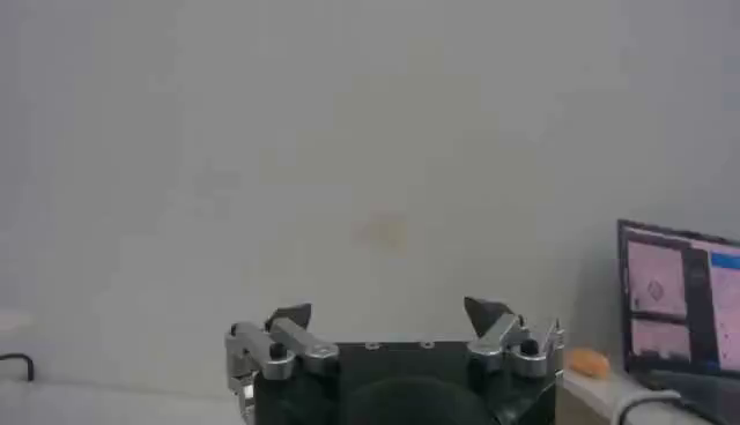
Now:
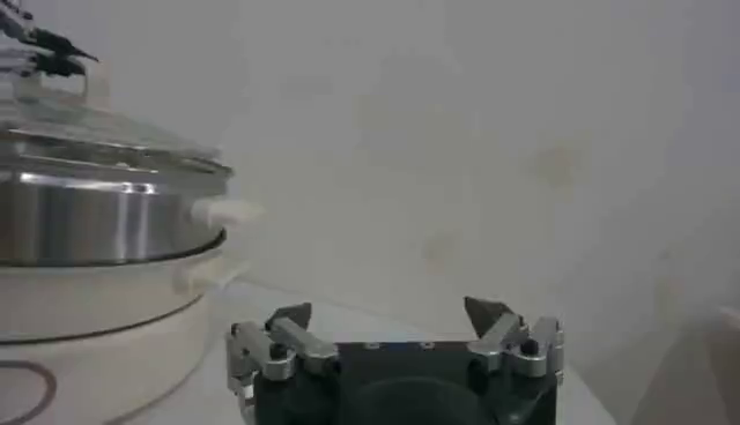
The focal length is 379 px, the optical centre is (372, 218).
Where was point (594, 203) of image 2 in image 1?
[422, 265]
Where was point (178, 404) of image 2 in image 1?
out of view
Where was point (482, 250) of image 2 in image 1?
[323, 318]
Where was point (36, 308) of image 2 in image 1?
out of view
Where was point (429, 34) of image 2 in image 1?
[256, 111]
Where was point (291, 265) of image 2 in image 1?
[116, 354]
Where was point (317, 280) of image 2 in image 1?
[147, 368]
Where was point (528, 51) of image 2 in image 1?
[351, 129]
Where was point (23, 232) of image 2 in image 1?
out of view
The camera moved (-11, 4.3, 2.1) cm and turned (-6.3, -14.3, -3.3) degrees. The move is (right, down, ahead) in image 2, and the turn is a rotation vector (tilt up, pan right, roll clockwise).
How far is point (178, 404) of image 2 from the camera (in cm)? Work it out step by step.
Same point in image 1: out of view, so can't triangulate
Estimated depth ≈ 36.3 cm
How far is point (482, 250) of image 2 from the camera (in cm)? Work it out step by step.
Same point in image 1: (323, 318)
Lens distortion: small
Without the rotation = (323, 318) rotated by (6.3, 14.3, 3.3) degrees = (414, 274)
Disparity in x = 414 − 482 = -68 px
Pixels from centre = 414 − 372 = 42 px
Depth = (focal length × move right − pixels from centre × move ahead) ÷ disparity = (379 × (-11) − 42 × 2.1) ÷ (-68) = (-4169 − 88.2) ÷ (-68) = -4257.2 ÷ (-68) = 62.6 cm
